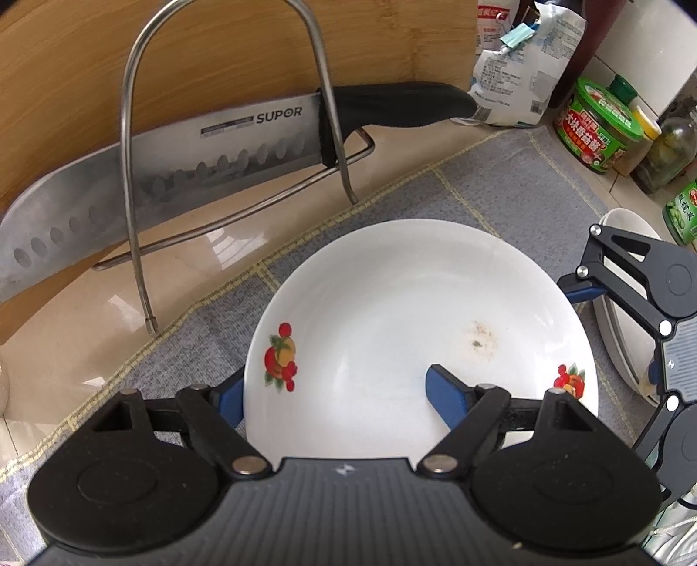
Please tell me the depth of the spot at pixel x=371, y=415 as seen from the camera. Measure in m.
That's 0.149 meters.
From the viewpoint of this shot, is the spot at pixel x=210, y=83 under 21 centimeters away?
yep
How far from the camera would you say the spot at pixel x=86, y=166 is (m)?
0.082 meters, roughly.
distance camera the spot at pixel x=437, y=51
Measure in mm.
Roughly 161 millimeters from the viewpoint.
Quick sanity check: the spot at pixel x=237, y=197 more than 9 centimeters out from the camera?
yep
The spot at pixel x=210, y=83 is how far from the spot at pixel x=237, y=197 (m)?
About 0.097 meters apart.
